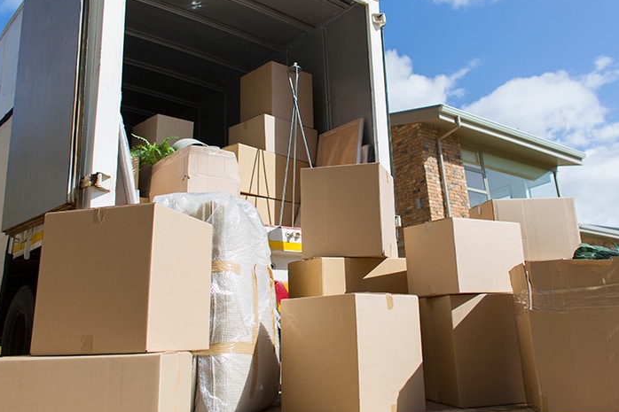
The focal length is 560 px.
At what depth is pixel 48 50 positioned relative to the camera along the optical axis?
370 centimetres

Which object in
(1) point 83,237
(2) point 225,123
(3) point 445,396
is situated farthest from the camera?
(2) point 225,123

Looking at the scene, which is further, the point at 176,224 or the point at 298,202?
the point at 298,202

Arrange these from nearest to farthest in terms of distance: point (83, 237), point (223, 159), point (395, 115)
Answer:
1. point (83, 237)
2. point (223, 159)
3. point (395, 115)

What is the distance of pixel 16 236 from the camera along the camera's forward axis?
371 centimetres

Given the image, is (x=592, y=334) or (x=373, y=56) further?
(x=373, y=56)

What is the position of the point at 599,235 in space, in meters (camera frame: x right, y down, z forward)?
(6.32, 0.64, 12.03)

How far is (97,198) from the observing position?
3.00 meters

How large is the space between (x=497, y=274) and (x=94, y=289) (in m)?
2.11

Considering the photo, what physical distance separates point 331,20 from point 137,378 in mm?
4462

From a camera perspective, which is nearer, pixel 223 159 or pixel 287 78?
pixel 223 159

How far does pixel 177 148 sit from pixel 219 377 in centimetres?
259

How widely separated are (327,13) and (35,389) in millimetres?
4519

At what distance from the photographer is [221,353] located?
2.74m

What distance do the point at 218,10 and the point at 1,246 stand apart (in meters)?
3.10

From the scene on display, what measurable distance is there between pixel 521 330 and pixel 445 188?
6.61 meters

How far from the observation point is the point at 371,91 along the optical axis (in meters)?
4.93

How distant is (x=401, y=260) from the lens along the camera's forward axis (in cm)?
370

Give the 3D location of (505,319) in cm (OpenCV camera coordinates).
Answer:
(108, 62, 308)

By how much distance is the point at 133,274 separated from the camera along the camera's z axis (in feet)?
7.29

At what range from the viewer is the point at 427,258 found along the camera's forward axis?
3.25 meters

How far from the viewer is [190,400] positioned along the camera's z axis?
247 cm

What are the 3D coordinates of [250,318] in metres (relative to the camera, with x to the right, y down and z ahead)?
(-0.30, 0.57, 2.90)
